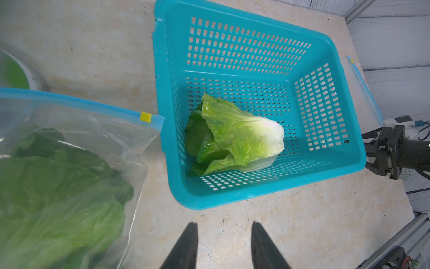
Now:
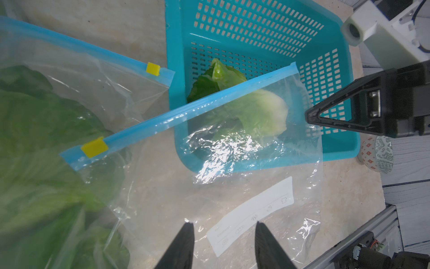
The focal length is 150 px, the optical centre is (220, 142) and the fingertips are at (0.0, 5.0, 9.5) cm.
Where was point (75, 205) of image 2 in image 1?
[80, 249]
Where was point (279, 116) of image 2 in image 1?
[274, 138]
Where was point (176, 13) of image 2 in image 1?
[164, 64]
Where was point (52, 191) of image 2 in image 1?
[58, 239]
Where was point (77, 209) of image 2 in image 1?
[81, 254]
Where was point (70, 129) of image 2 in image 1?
[75, 181]
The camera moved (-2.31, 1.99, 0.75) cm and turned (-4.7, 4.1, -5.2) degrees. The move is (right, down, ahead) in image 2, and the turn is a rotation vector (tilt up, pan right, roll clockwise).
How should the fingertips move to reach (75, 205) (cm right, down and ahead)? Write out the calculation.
In image 1: (80, 249)
Lens distortion: small, but non-square pixels can throw off triangulation
Depth ≈ 13.6 cm
Right of the camera ≈ -13.2 cm
Down from the camera ≈ 5.3 cm
From the fingertips = (right, down, depth) − fingertips = (-13.2, 5.3, 13.6) − (0.0, 5.0, 9.5) = (-13.2, 0.3, 4.1) cm
Between the fingers? no
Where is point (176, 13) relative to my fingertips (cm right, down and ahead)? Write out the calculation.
In image 1: (164, 64)
Lens distortion: small
With the camera's turn undone = (164, 64) rotated by (4.7, -4.1, 5.2) degrees = (157, 39)
Shift in y = 39 − 13 = 26 px
Pixels from centre = 39 − 142 = -103 px
Depth = (focal length × move down − pixels from centre × move ahead) ÷ shift = (150 × 1.99 − (-103) × 0.75) ÷ 26 = (298.5 − (-77.25)) ÷ 26 = 375.75 ÷ 26 = 14.5 cm
Right of the camera ≈ -4.2 cm
Down from the camera ≈ -11.7 cm
From the fingertips = (right, down, depth) − fingertips = (-4.2, -11.7, 14.5) − (0.0, 5.0, 9.5) = (-4.2, -16.7, 5.0) cm
Between the fingers? no
